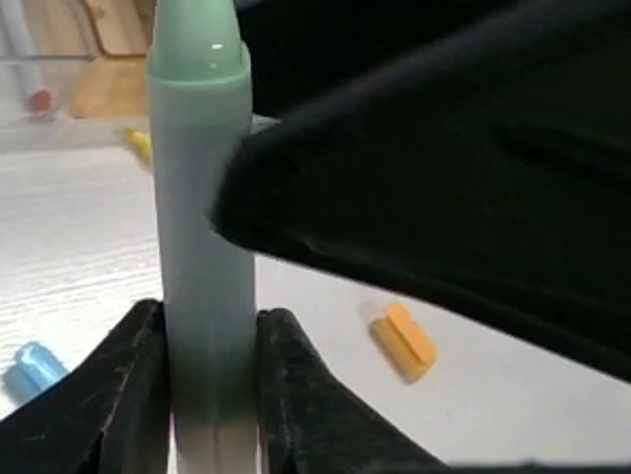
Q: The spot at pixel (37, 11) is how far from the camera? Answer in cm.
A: I'd estimate 46.7 centimeters.
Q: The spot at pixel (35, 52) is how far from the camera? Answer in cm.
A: I'd estimate 45.9 centimeters.
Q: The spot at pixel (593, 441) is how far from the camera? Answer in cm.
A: I'd estimate 55.8 centimeters.
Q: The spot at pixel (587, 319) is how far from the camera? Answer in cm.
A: I'd estimate 11.0 centimeters.
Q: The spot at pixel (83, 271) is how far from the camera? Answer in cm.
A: I'd estimate 42.5 centimeters.
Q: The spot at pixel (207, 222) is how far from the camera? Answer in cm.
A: I'd estimate 11.2 centimeters.
